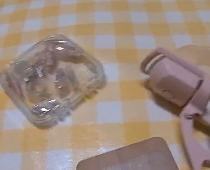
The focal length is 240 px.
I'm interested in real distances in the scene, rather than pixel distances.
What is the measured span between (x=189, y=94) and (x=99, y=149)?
0.08 meters

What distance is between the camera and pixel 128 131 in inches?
7.11

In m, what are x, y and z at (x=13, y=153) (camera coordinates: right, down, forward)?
(-0.071, 0.051, 0.174)

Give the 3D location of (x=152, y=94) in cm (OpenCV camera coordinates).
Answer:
(3.9, 0.7, 19.8)

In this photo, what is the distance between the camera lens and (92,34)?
24.6cm

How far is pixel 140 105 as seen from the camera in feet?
0.63

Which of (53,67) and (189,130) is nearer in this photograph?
(189,130)

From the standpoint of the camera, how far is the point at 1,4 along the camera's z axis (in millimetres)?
295

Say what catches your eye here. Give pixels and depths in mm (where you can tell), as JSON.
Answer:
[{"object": "clear plastic case", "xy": [51, 80]}, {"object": "pink eyelash curler", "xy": [180, 88], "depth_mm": 167}]

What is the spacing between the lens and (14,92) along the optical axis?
200mm

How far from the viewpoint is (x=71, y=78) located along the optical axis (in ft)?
0.67

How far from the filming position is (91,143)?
6.93 inches

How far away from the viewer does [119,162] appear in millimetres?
136

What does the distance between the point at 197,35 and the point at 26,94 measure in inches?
7.05

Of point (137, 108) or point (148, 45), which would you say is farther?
point (148, 45)

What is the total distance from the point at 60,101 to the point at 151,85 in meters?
0.07

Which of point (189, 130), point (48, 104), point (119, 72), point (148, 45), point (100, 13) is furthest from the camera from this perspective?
point (100, 13)

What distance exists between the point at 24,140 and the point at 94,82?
74mm
